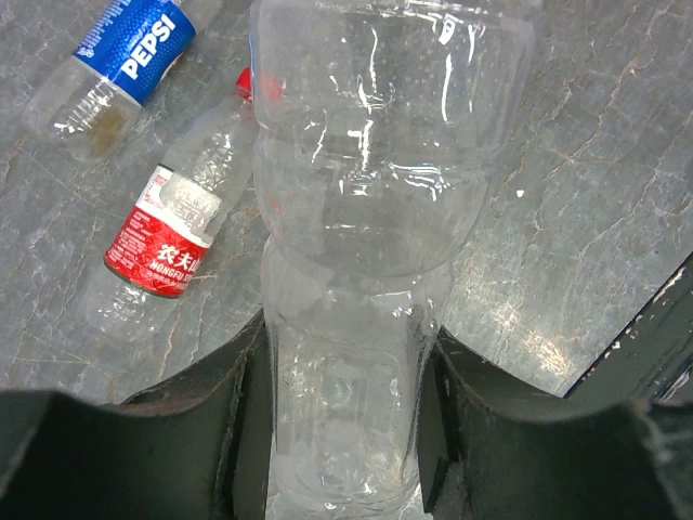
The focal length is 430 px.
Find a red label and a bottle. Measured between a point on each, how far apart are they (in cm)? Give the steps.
Red label: pixel (147, 255), depth ≈ 29.9 cm
Bottle: pixel (85, 108), depth ≈ 32.3 cm
Difference across the image ≈ 12.8 cm
Depth difference = 32.3 - 29.9 = 2.4 cm
Straight-line distance = √(difference across the image² + depth difference²) = √(12.8² + 2.4²) = 13.0 cm
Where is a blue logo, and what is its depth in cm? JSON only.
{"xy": [138, 38], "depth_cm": 31.4}
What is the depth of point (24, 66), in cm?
36.4
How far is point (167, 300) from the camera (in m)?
0.32
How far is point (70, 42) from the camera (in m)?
0.37
